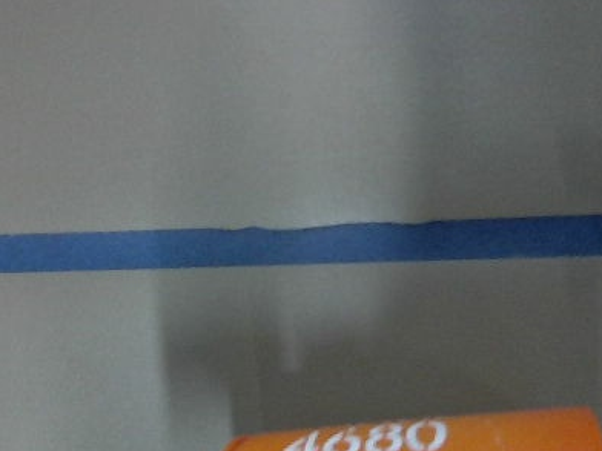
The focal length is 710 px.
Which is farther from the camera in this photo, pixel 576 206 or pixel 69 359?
pixel 69 359

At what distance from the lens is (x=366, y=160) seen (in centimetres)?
17.6

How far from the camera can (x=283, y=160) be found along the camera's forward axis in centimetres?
18.0

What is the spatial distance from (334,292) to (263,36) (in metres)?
0.07

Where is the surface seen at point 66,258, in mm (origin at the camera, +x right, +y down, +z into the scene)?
(-61, 9, 189)

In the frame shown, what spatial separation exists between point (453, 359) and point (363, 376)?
0.076ft

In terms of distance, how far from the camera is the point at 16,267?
0.19 m

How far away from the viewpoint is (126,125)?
0.18m

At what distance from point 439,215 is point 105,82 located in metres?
0.09

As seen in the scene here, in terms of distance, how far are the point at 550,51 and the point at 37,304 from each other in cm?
14.4

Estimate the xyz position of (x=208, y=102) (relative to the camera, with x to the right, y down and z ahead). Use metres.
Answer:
(-0.023, -0.031, 0.182)

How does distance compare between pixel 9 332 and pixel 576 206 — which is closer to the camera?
pixel 576 206

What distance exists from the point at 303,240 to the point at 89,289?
0.189ft

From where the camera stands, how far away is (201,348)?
0.18 metres

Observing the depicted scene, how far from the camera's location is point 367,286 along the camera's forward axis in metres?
0.18

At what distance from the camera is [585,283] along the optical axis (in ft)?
0.55

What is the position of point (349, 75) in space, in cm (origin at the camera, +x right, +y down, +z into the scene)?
(1.2, -3.7, 17.6)

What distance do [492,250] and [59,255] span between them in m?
0.11

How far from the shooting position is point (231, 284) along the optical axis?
183mm

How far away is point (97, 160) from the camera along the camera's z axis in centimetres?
18.7
